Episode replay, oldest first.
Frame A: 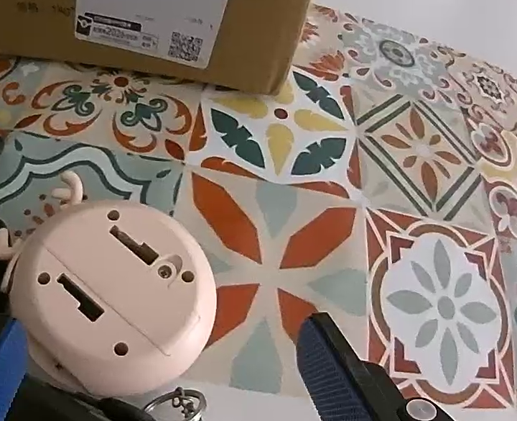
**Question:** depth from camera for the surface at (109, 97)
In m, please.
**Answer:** 0.226 meters.

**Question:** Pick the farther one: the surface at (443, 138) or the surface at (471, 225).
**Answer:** The surface at (443, 138) sits farther back.

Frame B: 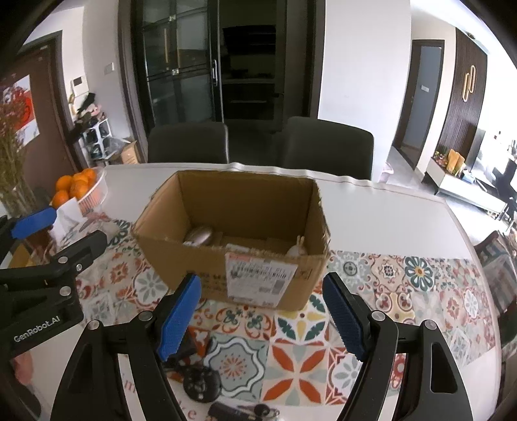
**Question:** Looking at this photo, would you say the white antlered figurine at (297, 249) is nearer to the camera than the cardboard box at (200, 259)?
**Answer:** no

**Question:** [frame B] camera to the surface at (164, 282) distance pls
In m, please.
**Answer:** Estimated at 0.296 meters.

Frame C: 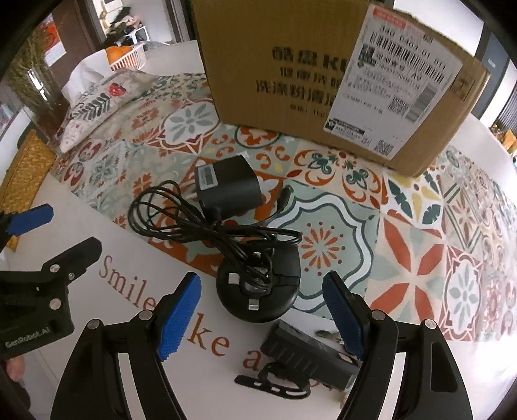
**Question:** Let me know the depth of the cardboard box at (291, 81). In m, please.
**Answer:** It's about 0.132 meters away.

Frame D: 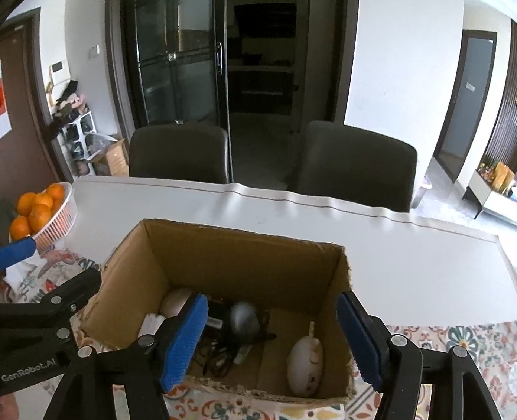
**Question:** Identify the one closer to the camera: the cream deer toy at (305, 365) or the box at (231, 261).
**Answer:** The cream deer toy, it seems.

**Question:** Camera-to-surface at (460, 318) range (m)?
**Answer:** Looks like 0.261 meters.

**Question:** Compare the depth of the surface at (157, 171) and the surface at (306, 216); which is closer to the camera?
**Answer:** The surface at (306, 216) is nearer.

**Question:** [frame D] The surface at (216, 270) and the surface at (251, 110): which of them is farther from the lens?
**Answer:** The surface at (251, 110), I'd say.

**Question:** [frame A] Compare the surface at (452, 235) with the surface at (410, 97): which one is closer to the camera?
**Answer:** I'd say the surface at (452, 235).

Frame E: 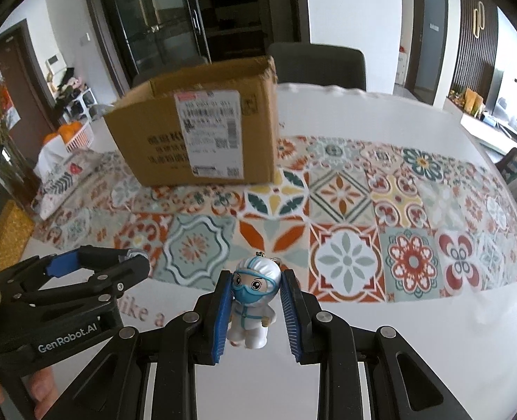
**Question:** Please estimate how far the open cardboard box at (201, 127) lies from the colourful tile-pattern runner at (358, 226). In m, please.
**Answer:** That's roughly 0.227 meters.

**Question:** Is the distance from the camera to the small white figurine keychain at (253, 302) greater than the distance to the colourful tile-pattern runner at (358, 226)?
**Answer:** no

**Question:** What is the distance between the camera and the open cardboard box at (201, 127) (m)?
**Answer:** I'd say 0.239 meters.

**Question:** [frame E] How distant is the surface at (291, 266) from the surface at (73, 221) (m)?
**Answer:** Looks like 0.434 meters.

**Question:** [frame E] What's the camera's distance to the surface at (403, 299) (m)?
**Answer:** Roughly 0.184 meters.

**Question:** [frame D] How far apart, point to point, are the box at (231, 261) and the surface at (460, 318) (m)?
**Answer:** Approximately 0.422 meters.

